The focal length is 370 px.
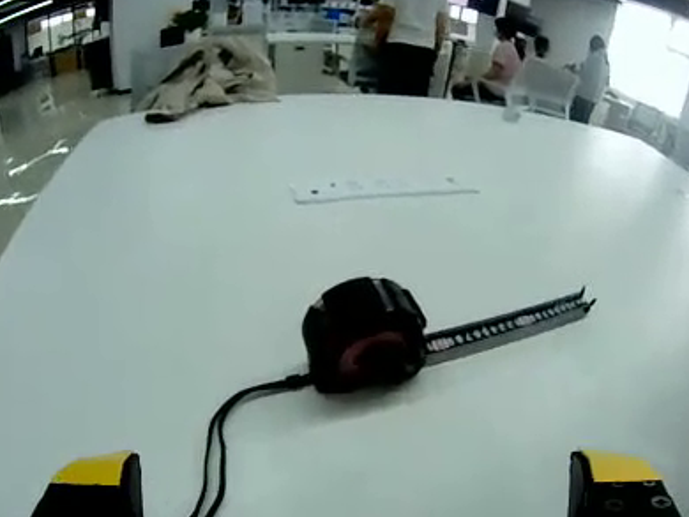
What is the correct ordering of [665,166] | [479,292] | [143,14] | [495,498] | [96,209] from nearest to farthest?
[495,498] → [479,292] → [96,209] → [665,166] → [143,14]

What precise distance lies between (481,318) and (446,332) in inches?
2.25

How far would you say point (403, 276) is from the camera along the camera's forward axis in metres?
0.391

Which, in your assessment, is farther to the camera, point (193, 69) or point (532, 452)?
point (193, 69)

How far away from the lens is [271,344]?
0.308 metres

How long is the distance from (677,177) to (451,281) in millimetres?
1376

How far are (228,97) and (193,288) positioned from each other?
0.706 meters

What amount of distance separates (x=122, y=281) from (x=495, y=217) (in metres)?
0.491

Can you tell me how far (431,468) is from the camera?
0.748ft

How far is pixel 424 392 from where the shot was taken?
280 mm

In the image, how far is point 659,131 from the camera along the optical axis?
339.9 centimetres

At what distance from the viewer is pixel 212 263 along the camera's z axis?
38.5 centimetres

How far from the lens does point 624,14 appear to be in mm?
3686

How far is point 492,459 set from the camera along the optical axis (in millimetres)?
232

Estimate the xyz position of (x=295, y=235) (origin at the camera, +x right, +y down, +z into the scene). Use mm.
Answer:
(-57, -27, 436)

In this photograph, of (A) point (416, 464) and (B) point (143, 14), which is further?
(B) point (143, 14)

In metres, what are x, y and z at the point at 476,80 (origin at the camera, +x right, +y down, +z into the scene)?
(1.123, -1.584, 2.875)

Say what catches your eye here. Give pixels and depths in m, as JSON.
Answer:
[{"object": "tape measure", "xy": [363, 337], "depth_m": 0.237}]
